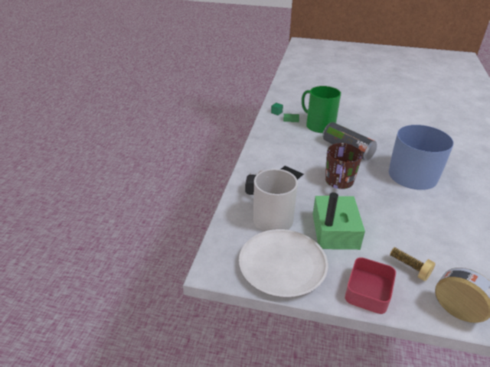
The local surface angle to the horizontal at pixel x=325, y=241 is 90°.
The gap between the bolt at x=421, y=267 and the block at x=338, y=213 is 5.2 centimetres.
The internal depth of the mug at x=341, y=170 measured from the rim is 7.4 centimetres.
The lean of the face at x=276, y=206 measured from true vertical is 0°.
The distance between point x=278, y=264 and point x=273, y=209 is 10.2 centimetres.
